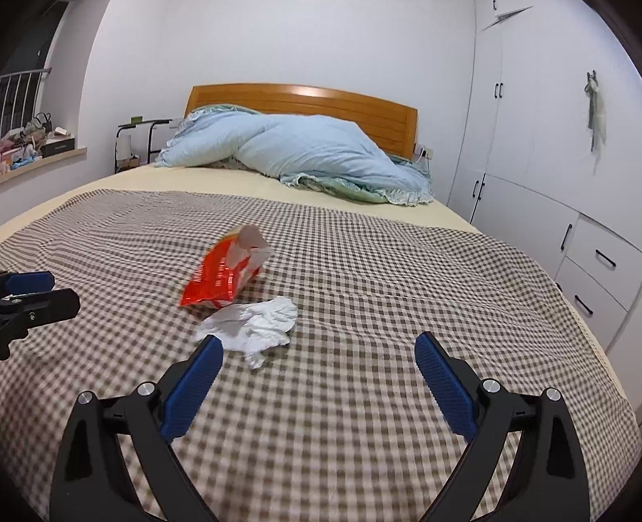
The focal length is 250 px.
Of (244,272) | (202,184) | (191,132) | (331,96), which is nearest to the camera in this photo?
(244,272)

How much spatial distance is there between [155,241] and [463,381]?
1.482 ft

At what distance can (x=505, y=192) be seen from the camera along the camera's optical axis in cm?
111.0

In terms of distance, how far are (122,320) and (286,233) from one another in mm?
340

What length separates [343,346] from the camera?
0.25m

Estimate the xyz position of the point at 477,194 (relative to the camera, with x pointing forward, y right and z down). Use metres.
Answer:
(1.406, 1.050, -0.450)

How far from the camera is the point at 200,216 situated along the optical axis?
1.648 ft

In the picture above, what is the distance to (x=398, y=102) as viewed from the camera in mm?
1521

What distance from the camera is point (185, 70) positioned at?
1362mm

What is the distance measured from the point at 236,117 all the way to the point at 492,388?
1.55 metres

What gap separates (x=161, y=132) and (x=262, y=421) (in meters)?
2.04

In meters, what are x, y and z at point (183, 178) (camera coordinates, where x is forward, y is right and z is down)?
(0.918, -0.586, -0.355)

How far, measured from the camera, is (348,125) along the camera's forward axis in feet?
3.55

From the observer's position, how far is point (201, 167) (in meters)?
1.19

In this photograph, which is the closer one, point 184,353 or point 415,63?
point 184,353

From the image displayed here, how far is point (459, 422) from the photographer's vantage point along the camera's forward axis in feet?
0.22

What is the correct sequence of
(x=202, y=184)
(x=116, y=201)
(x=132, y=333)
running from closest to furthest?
(x=132, y=333) < (x=116, y=201) < (x=202, y=184)

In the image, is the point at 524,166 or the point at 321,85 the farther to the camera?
the point at 321,85

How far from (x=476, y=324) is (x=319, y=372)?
0.24 m

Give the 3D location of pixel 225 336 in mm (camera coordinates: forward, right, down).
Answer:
(231, -95, 75)

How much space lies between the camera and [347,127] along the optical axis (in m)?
1.06

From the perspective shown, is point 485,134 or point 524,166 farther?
point 485,134

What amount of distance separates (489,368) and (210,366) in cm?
29.8
